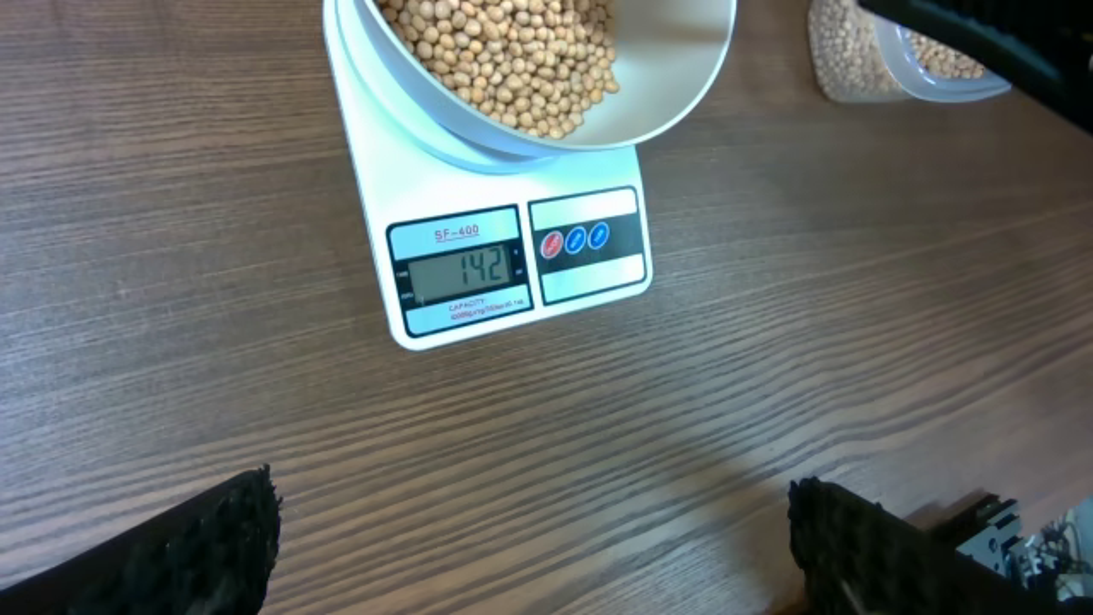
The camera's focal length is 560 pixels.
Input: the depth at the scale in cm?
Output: 28.2 centimetres.
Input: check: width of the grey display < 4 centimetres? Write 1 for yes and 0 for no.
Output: 1
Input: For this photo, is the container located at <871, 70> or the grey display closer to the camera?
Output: The grey display.
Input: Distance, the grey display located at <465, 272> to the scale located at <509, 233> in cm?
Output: 3.1 centimetres.
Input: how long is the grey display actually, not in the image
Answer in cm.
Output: 5.1 centimetres.
